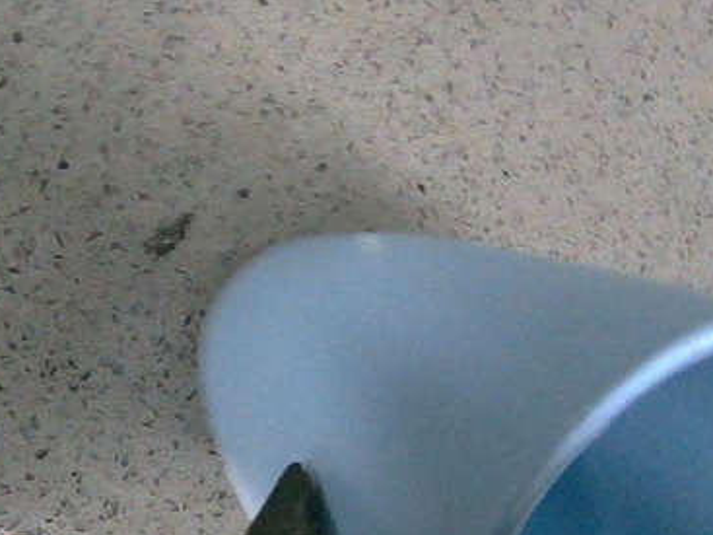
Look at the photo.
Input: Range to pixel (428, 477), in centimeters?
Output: 7.6 centimeters.
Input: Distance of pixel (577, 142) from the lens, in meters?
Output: 0.235 meters.
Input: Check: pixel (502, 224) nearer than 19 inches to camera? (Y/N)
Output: Y.
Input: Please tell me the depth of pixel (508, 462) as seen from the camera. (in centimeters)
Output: 7.1 centimeters.
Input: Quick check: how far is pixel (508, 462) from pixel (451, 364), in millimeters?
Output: 16 millimeters.
